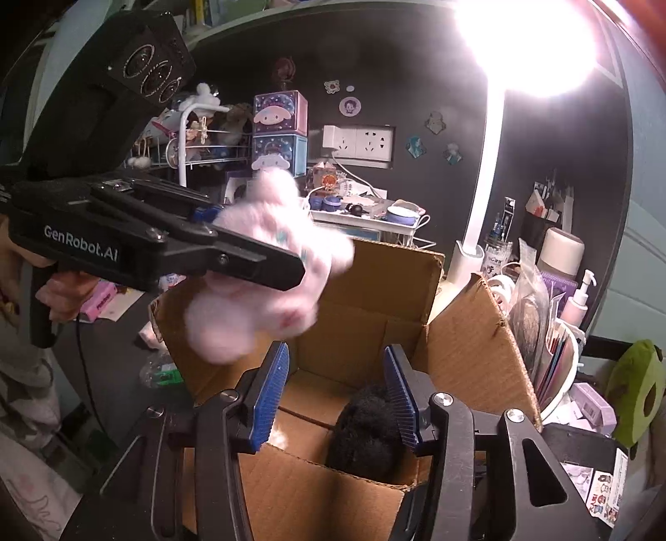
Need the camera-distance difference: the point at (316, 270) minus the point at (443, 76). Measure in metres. -0.242 meters
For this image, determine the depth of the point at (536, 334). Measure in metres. 0.123 meters
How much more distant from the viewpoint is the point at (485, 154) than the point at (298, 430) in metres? 0.072 meters
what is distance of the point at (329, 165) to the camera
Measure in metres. 0.452 meters
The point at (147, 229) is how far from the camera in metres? 0.061 meters
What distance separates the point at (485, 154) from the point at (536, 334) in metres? 0.305 meters
